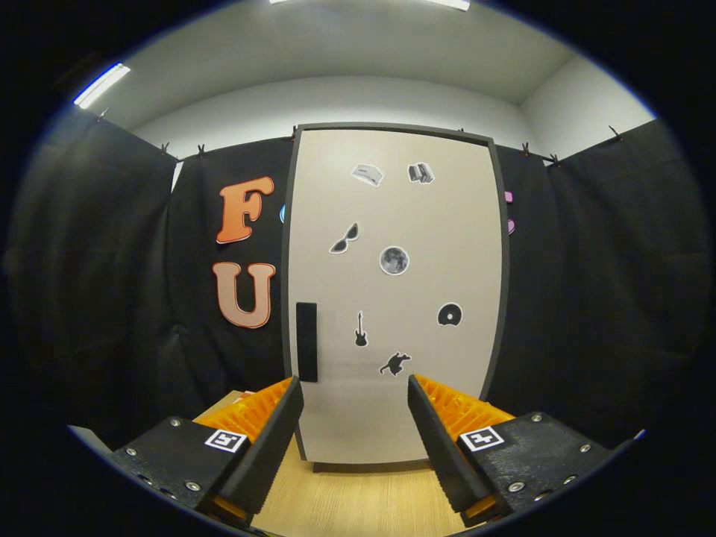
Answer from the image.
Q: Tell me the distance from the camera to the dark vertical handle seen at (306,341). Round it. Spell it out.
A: thirty-six centimetres
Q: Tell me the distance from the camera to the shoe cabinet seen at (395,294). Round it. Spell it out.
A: thirty-seven centimetres
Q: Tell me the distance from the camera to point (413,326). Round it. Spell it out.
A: thirty-seven centimetres
